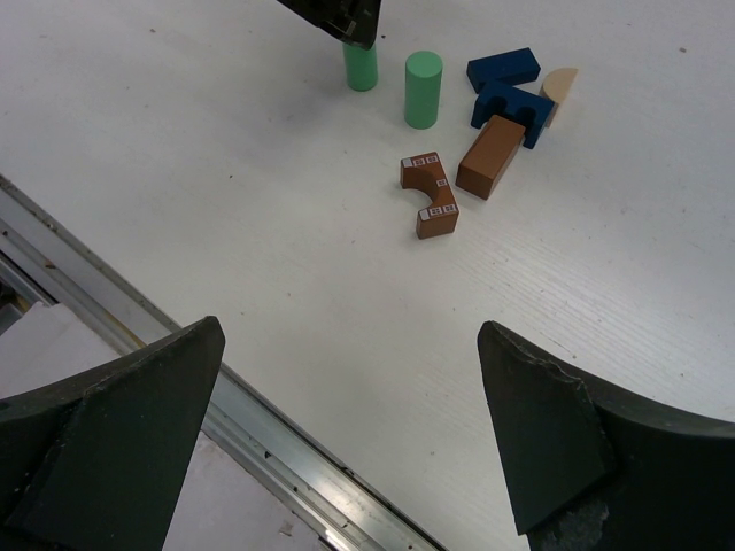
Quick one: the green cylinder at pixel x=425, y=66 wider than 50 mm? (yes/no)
No
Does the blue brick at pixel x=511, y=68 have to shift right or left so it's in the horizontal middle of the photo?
Left
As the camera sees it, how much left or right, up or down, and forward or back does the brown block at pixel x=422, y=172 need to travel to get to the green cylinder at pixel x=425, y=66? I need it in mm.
Right by 3 mm, up by 83 mm and back by 4 mm
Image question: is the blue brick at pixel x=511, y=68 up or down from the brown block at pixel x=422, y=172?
Up
